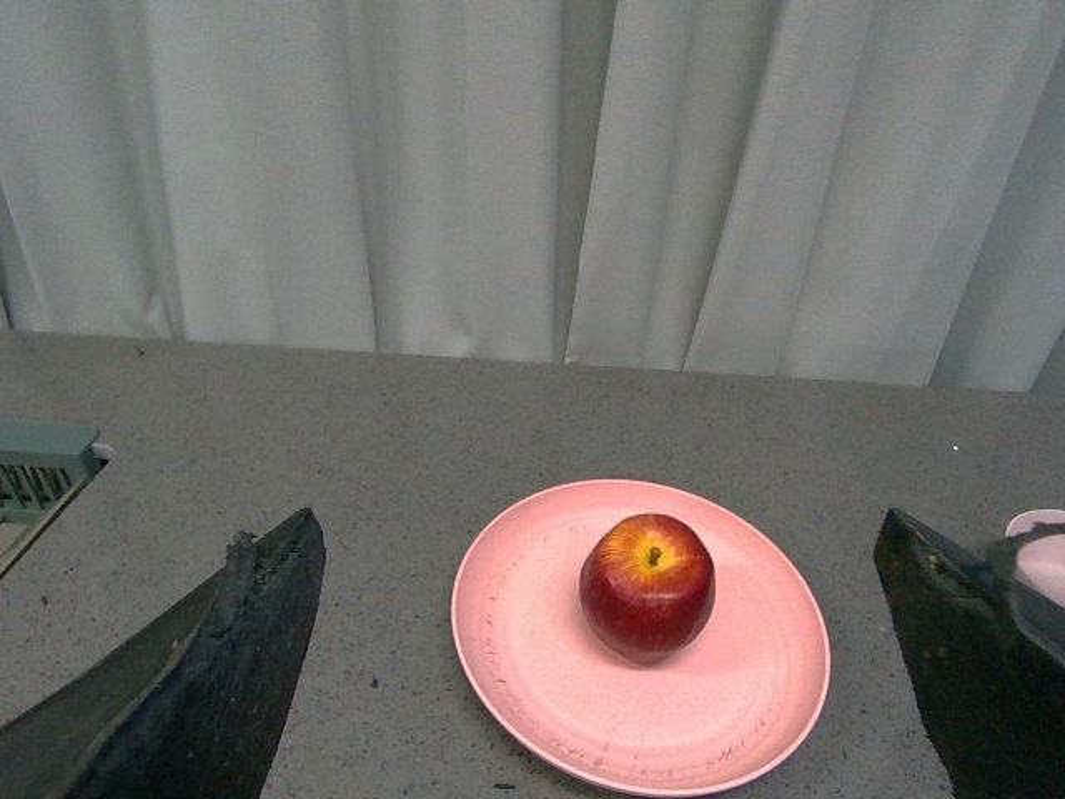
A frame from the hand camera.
width across the apple ... 3 inches
